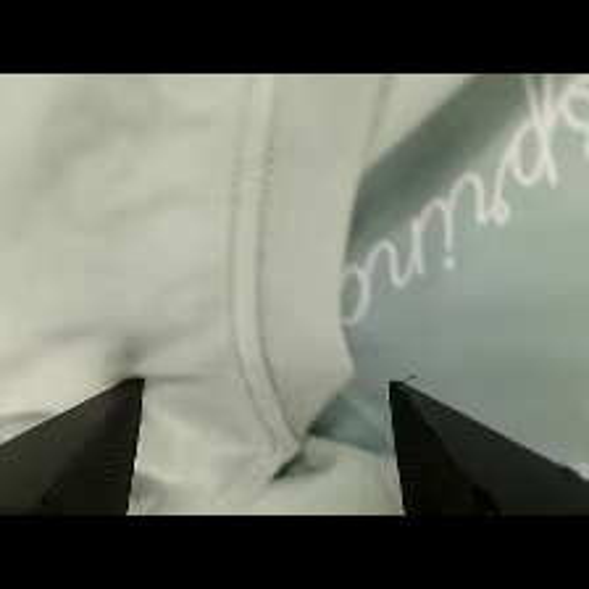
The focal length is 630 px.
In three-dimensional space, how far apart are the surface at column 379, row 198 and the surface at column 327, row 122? 2.7 centimetres
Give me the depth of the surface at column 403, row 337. 20.6 centimetres
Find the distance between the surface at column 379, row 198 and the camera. 18.6 centimetres
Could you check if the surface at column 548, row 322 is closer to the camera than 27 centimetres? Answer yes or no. yes
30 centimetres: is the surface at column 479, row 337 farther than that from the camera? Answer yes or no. no
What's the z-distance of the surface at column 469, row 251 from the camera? 19.4 centimetres
